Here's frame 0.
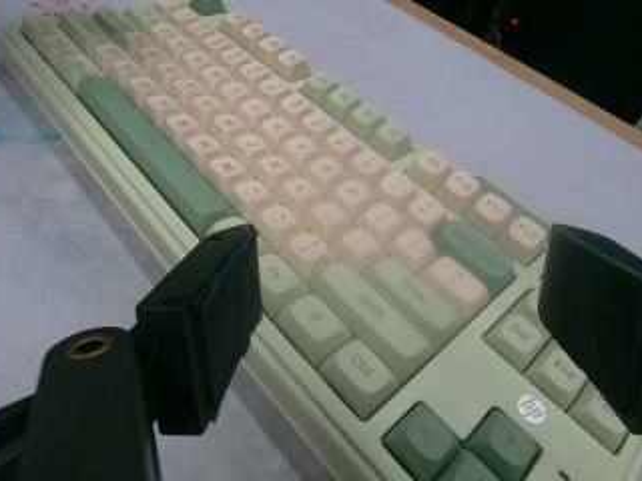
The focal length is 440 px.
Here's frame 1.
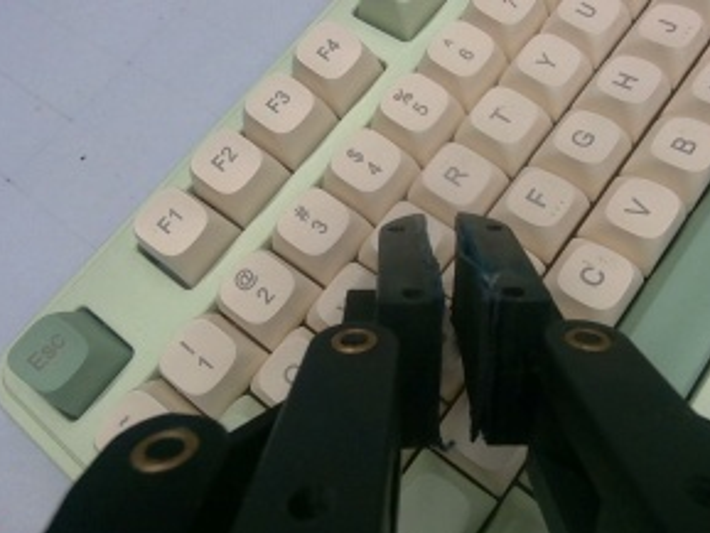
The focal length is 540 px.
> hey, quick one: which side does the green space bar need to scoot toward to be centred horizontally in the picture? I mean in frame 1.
Left.
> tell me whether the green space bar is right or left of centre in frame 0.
Left.
